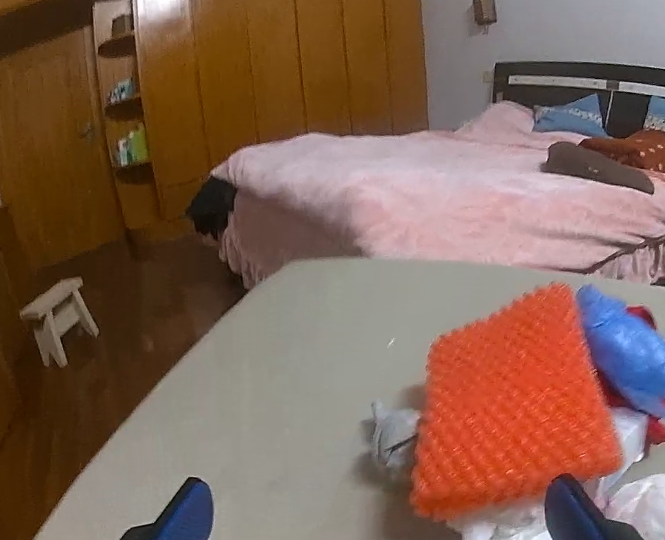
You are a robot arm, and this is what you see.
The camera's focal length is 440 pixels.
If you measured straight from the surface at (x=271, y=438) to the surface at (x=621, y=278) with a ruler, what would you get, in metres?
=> Taking depth into account, the surface at (x=271, y=438) and the surface at (x=621, y=278) are 0.94 m apart.
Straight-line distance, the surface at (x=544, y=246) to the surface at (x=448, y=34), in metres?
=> The 3D distance between the surface at (x=544, y=246) and the surface at (x=448, y=34) comes to 3.08 m.
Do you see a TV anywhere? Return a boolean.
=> false
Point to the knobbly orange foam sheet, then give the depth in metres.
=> (x=510, y=399), 0.19 m
